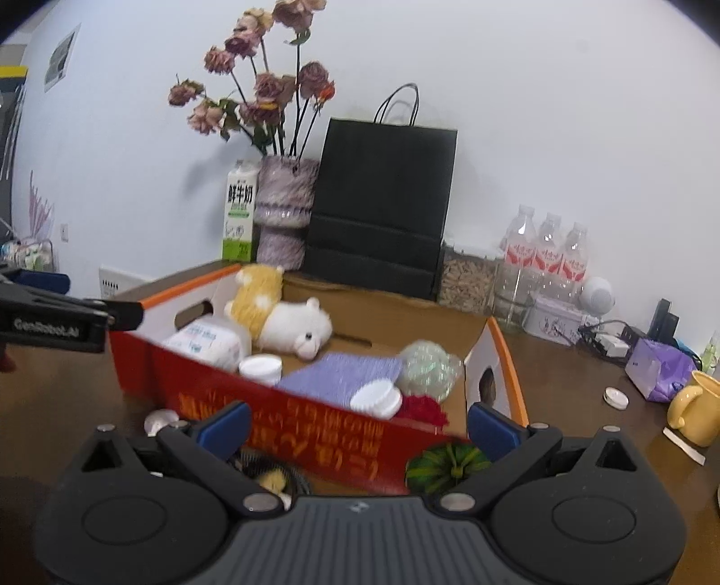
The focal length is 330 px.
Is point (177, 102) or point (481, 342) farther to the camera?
point (177, 102)

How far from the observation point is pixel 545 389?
1.230 ft

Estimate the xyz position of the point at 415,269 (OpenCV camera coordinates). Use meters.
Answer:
(0.099, -0.100, 0.596)

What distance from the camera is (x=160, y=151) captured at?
0.80 metres

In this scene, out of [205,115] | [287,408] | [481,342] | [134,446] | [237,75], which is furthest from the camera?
[237,75]

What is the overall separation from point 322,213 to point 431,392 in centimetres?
44.7

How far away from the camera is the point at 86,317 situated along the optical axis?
5.07 inches

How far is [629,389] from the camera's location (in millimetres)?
396

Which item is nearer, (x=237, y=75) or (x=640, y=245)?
(x=640, y=245)

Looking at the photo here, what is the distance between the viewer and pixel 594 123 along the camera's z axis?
18.93 inches

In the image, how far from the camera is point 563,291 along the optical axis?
0.58m

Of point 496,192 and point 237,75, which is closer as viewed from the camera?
point 496,192

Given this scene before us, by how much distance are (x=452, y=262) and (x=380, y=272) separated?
13.6cm

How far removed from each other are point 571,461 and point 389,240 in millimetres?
556

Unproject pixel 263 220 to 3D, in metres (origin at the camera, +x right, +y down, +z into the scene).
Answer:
(-0.200, -0.215, 0.645)

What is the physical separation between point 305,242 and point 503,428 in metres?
0.66

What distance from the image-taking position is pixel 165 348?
206mm

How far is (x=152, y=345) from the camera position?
209mm

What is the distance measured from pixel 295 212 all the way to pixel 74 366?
495 mm

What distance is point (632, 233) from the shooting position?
0.53m

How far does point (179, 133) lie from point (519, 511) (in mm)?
1088

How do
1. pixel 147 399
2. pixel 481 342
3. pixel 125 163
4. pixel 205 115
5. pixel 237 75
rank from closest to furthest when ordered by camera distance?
pixel 147 399
pixel 481 342
pixel 205 115
pixel 237 75
pixel 125 163

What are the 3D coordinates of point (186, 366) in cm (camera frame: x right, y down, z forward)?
(-11.8, 2.8, 20.6)
